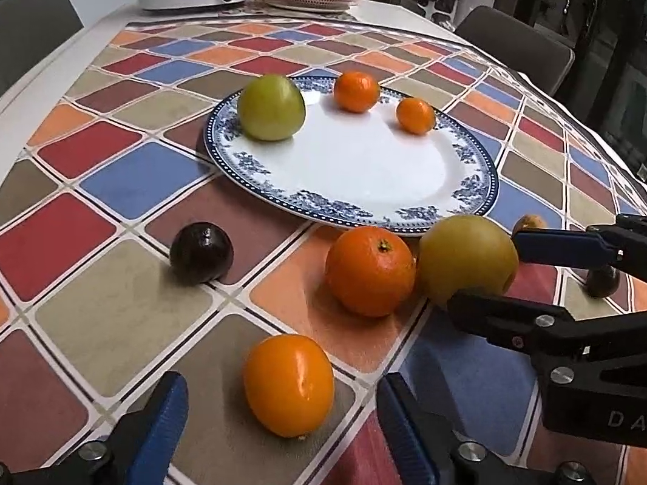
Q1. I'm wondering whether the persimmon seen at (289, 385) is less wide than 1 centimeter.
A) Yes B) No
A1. B) No

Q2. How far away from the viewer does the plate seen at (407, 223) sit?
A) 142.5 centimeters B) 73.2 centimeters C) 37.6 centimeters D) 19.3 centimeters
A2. D) 19.3 centimeters

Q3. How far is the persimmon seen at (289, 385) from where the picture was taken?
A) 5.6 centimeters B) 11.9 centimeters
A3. B) 11.9 centimeters

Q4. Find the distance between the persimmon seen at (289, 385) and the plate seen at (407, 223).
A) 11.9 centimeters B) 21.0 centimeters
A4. A) 11.9 centimeters

